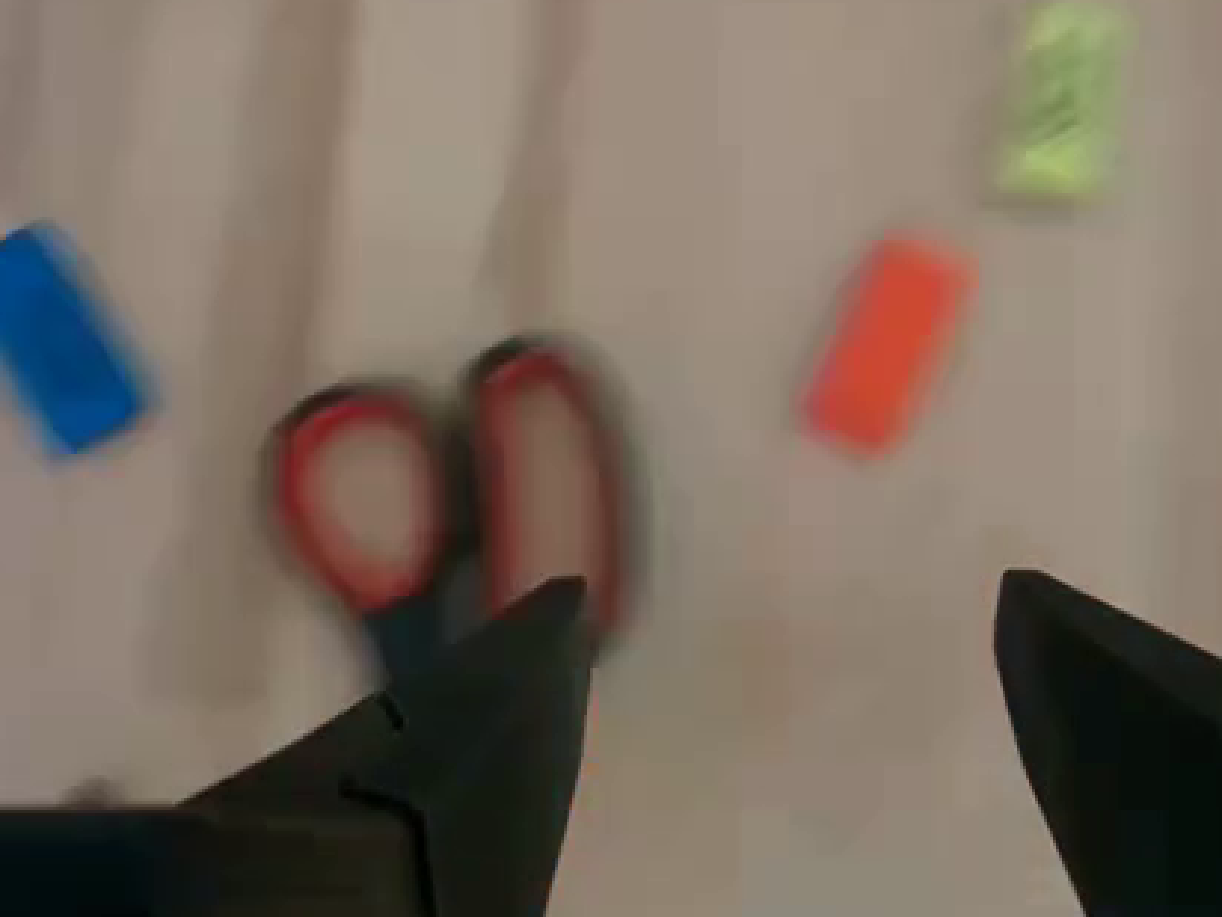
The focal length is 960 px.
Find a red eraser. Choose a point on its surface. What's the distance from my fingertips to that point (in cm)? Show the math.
Where the fingertips would meet: at (791, 611), depth: about 10.9 cm
Red eraser: at (888, 348), depth: about 20.6 cm
Forward = object depth - fingertip depth = 20.6 - 10.9 = 9.7 cm
Right of the fingertips: about 3.0 cm
Down from the fingertips: about -4.0 cm
Distance = sqrt(forward^2 + right^2 + down^2) = sqrt(9.7^2 + 3.0^2 + (-4.0)^2) = 10.9 cm
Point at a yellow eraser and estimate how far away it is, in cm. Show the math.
Location: (1060, 114)
Opposite edges: (1015, 90), (1115, 104)
Span in the image = sqrt((1115 - 1015)^2 + (104 - 90)^2) = 101 px
Actual span: about 2.3 cm
Depth = focal length * actual span / span in the image = 960 * 2.3 / 101 = 21.9 cm
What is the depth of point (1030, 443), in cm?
21.0
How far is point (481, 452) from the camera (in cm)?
20.2
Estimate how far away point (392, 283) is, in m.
0.21
